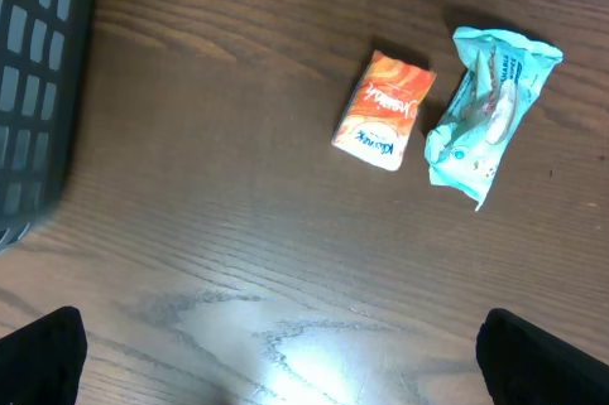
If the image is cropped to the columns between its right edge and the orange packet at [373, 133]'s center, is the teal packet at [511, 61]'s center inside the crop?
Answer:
Yes
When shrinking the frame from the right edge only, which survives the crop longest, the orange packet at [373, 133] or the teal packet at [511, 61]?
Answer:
The orange packet
